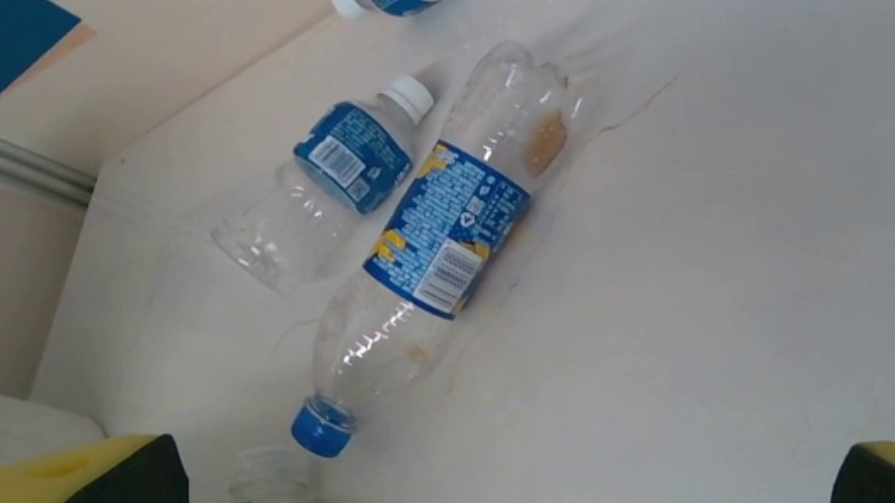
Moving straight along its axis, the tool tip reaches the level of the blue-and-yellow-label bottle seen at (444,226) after 22 cm.
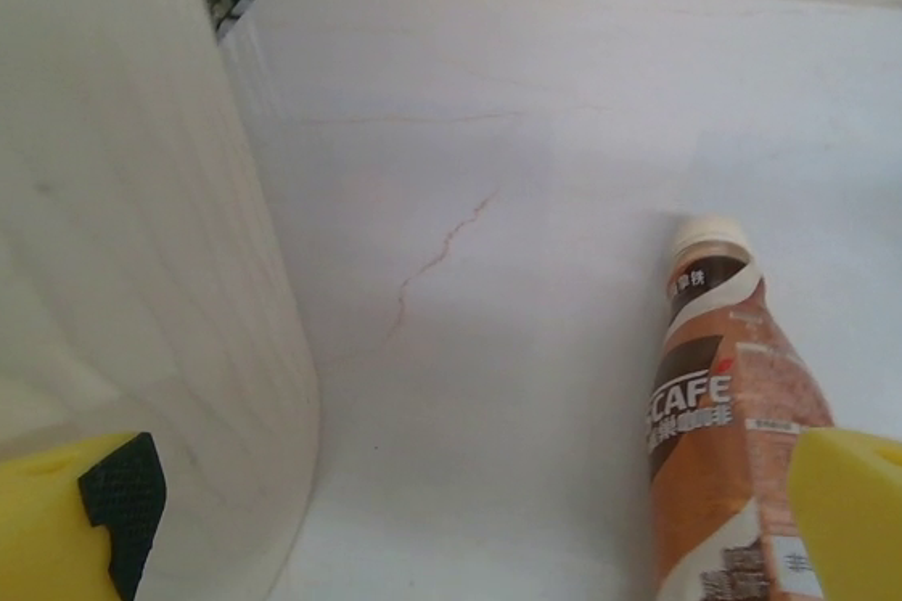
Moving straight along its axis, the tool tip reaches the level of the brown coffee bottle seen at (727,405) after 8 cm.
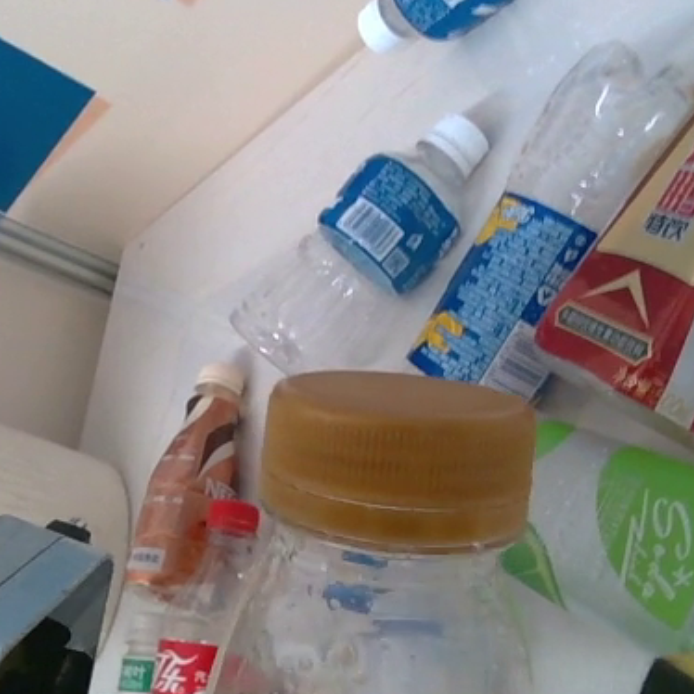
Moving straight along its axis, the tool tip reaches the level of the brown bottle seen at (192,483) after 32 cm.
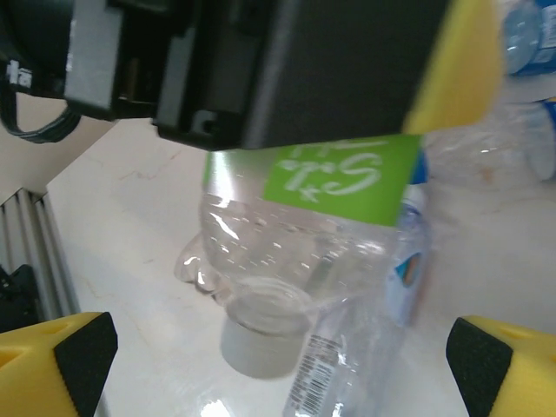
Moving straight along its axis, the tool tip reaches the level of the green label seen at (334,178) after 2 cm.
